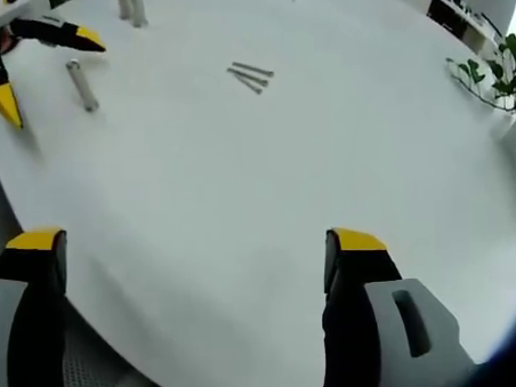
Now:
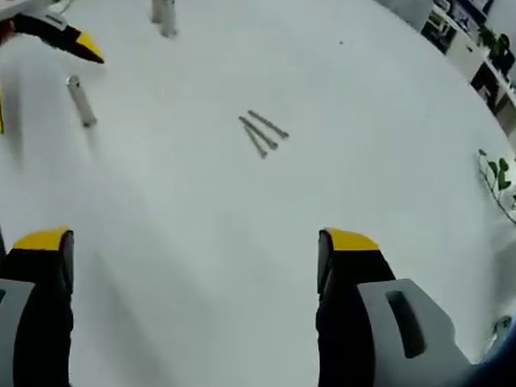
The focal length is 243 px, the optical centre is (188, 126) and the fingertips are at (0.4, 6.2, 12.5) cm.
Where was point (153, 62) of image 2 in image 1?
[135, 47]
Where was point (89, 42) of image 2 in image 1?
[89, 33]
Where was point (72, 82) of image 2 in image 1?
[74, 64]
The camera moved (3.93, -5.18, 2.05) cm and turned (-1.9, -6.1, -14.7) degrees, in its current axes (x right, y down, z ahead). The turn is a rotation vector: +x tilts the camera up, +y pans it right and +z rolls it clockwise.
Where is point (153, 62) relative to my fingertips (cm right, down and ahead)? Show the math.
Same point in image 1: (135, 47)
Lens distortion: small
With the camera's turn undone = (135, 47) rotated by (1.9, 6.1, 14.7) degrees = (183, 32)
Shift in x = 183 − 153 = 30 px
Pixels from centre = 183 − 188 = -5 px
Depth = (focal length × move right − pixels from centre × move ahead) ÷ shift = (243 × 3.93 − (-5) × 2.05) ÷ 30 = (954.99 − (-10.25)) ÷ 30 = 965.24 ÷ 30 = 32.2 cm
Right of the camera ≈ -4.8 cm
Down from the camera ≈ -8.8 cm
Offset = (right, down, depth) − fingertips = (-4.8, -8.8, 32.2) − (0.4, 6.2, 12.5) = (-5.2, -15.0, 19.7) cm
Between the fingers? no
